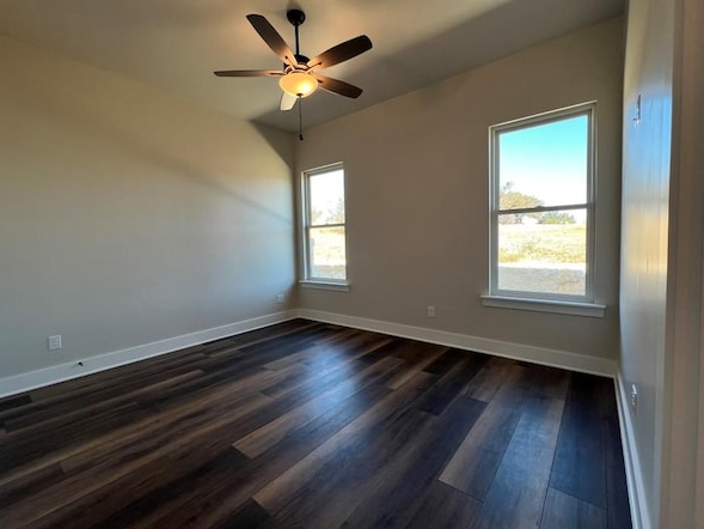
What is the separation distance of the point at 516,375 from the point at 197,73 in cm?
410

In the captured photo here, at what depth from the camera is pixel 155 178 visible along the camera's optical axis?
3.40 meters

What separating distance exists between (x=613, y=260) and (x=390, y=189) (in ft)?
7.47

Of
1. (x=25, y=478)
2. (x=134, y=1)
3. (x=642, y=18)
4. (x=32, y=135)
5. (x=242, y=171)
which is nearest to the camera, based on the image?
(x=642, y=18)

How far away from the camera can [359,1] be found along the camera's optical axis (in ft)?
7.16

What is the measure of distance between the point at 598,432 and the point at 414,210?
2513 millimetres

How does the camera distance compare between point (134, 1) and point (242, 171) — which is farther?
point (242, 171)

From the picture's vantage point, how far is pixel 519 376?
2.67 meters

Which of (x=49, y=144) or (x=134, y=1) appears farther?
(x=49, y=144)

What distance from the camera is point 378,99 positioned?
12.3 feet

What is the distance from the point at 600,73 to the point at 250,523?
3768 millimetres

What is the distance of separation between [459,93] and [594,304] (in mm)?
2367

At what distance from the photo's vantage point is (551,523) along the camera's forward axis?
4.36 feet

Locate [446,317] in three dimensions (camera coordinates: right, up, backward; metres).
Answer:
(1.05, -0.59, -3.50)

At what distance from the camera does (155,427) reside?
206 cm

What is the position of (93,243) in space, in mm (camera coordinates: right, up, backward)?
(-2491, 206, -3000)

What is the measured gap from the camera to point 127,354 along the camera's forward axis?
3.22 m

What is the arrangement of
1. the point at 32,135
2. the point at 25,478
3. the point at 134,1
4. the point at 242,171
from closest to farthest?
the point at 25,478 → the point at 134,1 → the point at 32,135 → the point at 242,171

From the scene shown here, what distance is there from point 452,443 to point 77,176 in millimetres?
3793

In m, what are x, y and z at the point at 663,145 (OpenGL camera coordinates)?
(0.87, 0.33, -0.87)

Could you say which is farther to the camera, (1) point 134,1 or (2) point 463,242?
(2) point 463,242

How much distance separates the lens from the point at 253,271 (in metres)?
4.39

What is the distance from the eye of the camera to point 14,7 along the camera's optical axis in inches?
85.4
